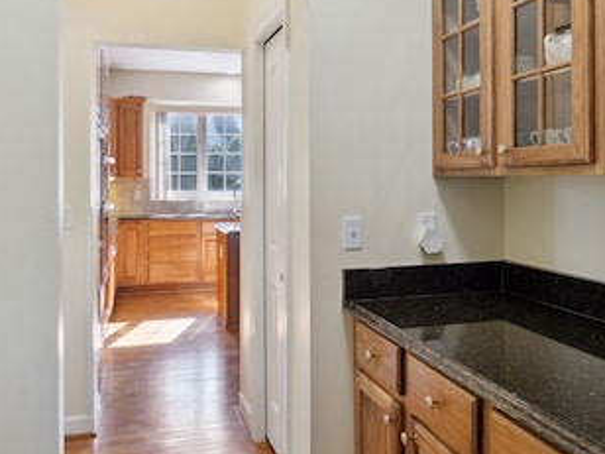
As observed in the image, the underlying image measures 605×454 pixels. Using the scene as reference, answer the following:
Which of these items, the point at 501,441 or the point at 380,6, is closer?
the point at 501,441

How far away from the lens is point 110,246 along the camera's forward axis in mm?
5327

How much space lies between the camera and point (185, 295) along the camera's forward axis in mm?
6870

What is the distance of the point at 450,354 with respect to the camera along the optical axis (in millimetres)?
1451

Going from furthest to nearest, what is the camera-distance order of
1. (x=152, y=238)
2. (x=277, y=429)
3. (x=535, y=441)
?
(x=152, y=238) → (x=277, y=429) → (x=535, y=441)

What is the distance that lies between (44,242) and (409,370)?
1.16 metres

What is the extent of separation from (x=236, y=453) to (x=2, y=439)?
134 cm

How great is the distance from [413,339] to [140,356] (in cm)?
334

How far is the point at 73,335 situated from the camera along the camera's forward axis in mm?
3060

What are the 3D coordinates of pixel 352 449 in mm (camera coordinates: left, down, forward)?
(-177, 777, 2118)

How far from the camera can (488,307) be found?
1.96 m

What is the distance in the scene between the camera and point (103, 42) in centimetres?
294

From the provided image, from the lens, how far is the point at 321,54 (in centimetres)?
197

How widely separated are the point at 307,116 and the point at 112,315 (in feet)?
14.8

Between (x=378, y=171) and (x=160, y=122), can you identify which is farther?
(x=160, y=122)

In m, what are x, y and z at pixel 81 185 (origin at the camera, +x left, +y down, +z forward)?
(1.14, -0.22, 3.00)

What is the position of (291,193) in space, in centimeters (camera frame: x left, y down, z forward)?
(4, -13, 217)

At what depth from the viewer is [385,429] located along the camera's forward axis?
183 cm

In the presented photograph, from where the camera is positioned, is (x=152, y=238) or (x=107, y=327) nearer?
(x=107, y=327)

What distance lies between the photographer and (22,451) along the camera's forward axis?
6.05 feet

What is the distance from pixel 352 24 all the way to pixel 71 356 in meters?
2.20

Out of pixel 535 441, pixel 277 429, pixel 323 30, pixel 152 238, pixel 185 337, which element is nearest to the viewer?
pixel 535 441

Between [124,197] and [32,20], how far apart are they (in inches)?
224
